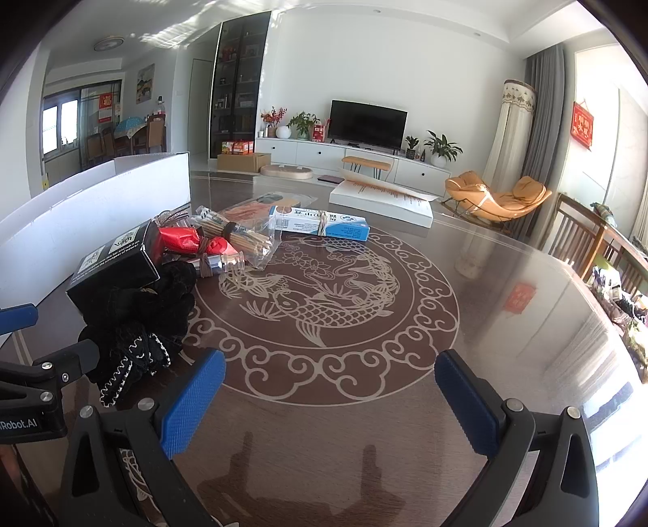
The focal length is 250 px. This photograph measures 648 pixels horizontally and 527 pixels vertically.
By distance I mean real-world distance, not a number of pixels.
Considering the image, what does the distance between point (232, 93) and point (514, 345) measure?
12.823ft

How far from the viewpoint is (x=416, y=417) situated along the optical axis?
0.147m

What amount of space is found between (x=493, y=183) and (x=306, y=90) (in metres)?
2.534

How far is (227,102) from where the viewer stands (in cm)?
269.1

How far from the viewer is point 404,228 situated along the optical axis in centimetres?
41.6

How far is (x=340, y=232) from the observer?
33.9cm

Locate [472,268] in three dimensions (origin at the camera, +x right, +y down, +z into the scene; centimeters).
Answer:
(21.7, -1.4, 33.3)

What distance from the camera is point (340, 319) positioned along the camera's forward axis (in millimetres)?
221

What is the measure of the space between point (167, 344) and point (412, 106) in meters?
3.170

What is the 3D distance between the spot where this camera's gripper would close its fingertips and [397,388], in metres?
0.077

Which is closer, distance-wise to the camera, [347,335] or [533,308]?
[347,335]

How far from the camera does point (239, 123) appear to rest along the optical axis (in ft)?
9.282

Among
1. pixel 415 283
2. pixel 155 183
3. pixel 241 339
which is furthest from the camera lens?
pixel 155 183

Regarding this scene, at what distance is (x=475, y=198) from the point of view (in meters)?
1.611

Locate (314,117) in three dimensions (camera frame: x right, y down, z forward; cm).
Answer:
(-17.3, -201.7, 267.2)

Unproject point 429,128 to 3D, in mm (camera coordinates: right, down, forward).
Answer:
(1183, -1742, 2367)

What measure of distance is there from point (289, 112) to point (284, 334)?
337.5cm

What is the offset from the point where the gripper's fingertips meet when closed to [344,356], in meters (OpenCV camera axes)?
(0.012, 0.025, 0.058)

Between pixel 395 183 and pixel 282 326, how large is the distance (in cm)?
283.1

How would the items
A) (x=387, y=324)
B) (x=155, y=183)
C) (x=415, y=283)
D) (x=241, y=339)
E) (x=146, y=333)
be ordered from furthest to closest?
1. (x=155, y=183)
2. (x=415, y=283)
3. (x=387, y=324)
4. (x=241, y=339)
5. (x=146, y=333)

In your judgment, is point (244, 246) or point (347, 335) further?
point (244, 246)

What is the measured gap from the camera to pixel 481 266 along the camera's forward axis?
0.343 m

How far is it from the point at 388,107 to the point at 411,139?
48.7 cm

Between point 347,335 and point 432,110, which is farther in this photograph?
point 432,110

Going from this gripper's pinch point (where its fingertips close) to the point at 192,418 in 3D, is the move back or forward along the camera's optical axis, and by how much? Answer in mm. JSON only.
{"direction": "back", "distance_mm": 59}

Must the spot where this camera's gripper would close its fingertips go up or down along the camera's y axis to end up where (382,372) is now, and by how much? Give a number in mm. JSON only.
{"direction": "down", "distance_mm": 36}

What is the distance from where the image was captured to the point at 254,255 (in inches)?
10.39
